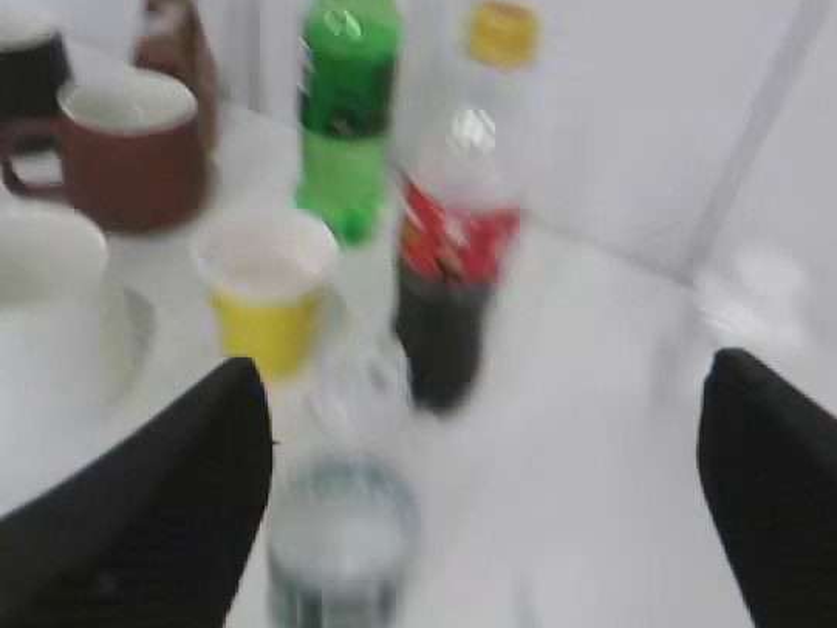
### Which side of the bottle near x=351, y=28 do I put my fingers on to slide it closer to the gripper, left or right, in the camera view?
left

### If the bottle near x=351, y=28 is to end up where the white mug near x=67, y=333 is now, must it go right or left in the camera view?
left

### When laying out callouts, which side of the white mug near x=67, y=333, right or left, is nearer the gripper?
right

